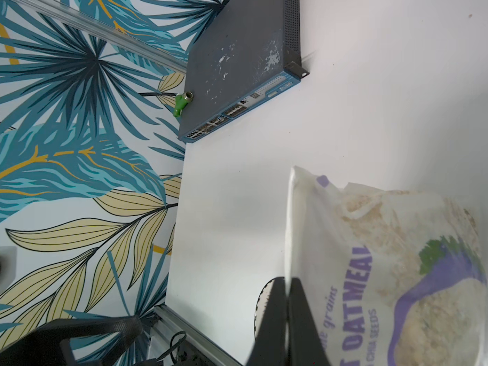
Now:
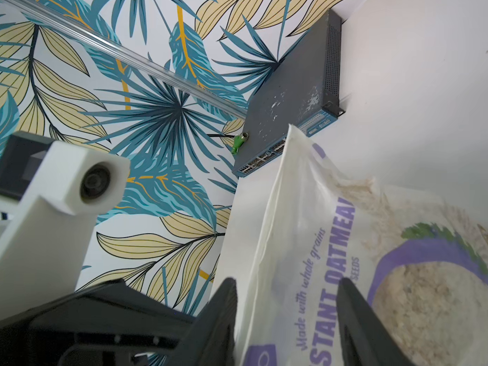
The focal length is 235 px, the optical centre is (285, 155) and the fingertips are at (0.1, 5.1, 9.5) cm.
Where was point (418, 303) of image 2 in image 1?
[436, 337]
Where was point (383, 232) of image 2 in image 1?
[402, 276]
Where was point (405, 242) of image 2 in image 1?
[423, 278]
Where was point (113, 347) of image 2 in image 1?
out of view
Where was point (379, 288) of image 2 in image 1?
[400, 337]
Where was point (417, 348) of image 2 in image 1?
out of view
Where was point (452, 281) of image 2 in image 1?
[462, 299]
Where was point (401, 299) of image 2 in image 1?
[421, 339]
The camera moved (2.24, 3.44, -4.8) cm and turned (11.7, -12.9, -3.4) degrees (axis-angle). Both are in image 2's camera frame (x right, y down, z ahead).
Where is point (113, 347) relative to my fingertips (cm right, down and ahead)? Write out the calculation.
Same point in image 1: out of view, so can't triangulate
Depth by eye ~ 10.1 cm
Right of the camera ~ -7.4 cm
Down from the camera ~ 7.7 cm
Offset = (right, down, depth) - fingertips = (-7.4, 7.7, 10.1) - (0.1, 5.1, 9.5) = (-7.5, 2.6, 0.6) cm
Between the fingers? no
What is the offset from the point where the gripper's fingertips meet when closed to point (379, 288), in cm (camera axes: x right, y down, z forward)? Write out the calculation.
Same point in image 1: (400, 337)
Lens distortion: small
With the camera's turn undone = (400, 337) rotated by (-11.7, 12.9, 3.4) degrees = (498, 488)
Disparity in y = 488 - 288 = 200 px
Pixels from centre = 488 - 155 = 333 px
Depth = (focal length * move down - pixels from centre * move ahead) / disparity = (235 * 3.44 - 333 * (-4.8)) / 200 = (808.4 - (-1598.4)) / 200 = 2406.8 / 200 = 12.0 cm
Right of the camera ~ 4.9 cm
Down from the camera ~ 6.3 cm
Offset = (right, down, depth) - fingertips = (4.9, 6.3, 12.0) - (0.1, 5.1, 9.5) = (4.8, 1.2, 2.5) cm
Between the fingers? no
